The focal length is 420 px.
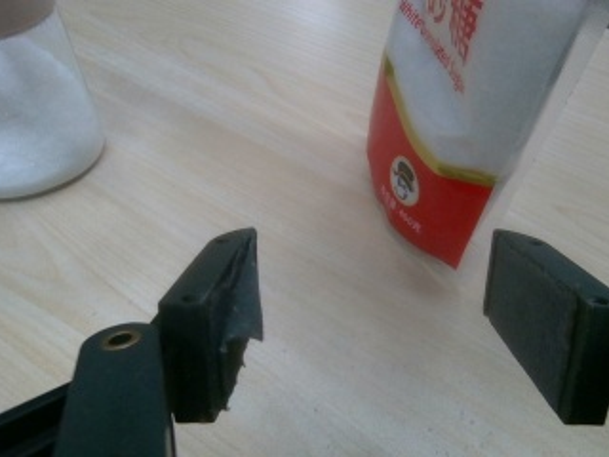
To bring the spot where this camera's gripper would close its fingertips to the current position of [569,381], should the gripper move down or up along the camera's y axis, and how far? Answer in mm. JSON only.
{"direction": "down", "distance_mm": 20}

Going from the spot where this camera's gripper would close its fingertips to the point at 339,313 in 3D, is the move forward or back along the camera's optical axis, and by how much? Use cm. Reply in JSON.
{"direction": "forward", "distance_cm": 6.3}

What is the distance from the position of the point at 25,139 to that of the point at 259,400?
0.506ft

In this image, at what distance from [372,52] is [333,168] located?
0.151 meters

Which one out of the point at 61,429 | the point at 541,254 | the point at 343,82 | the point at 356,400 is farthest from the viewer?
the point at 343,82

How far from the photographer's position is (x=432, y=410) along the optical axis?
147 mm

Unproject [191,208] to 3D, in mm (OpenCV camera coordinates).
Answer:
(-56, -10, 212)

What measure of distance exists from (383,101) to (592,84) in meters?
0.242

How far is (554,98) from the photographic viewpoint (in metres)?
0.117

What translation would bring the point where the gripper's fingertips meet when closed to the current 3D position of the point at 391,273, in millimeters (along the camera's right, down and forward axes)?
(23, 14, 78)

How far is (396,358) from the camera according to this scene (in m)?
0.161

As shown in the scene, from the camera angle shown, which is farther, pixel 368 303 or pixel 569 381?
pixel 368 303

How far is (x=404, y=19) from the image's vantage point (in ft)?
0.576

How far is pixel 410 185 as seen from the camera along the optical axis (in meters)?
0.173

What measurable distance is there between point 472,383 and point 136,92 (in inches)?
10.36

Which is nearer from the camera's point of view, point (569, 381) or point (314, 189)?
point (569, 381)

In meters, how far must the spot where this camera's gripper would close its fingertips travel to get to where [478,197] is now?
0.063

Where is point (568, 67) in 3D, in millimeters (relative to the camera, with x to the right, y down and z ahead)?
(73, -45, 109)

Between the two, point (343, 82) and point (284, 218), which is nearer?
point (284, 218)

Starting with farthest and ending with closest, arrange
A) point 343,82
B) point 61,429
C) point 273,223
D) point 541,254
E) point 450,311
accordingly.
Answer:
point 343,82, point 273,223, point 450,311, point 541,254, point 61,429

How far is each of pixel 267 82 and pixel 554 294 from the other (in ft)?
0.857

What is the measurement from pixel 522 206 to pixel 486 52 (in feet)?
0.416

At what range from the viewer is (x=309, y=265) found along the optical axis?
0.191m

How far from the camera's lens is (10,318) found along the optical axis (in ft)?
0.557

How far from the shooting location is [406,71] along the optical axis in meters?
0.171

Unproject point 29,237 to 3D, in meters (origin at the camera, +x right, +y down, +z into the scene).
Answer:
(-0.125, 0.004, 0.197)

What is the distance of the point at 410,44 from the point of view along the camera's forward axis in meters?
0.170
